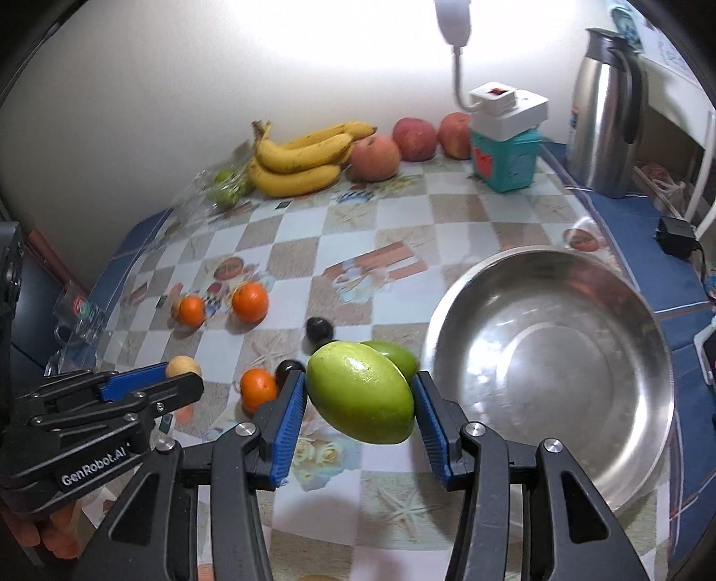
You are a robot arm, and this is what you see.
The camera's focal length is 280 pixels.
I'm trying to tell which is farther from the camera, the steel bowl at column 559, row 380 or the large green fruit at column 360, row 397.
steel bowl
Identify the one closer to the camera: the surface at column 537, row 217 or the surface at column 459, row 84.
surface at column 459, row 84
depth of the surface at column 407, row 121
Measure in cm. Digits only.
35.2
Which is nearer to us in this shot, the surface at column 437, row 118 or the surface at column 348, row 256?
surface at column 348, row 256
